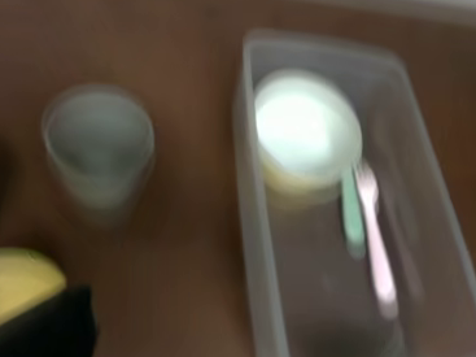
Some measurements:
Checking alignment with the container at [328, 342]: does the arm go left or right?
right
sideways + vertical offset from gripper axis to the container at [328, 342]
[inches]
1.5 right, then 10.0 down
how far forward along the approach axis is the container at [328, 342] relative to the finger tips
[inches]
7.8
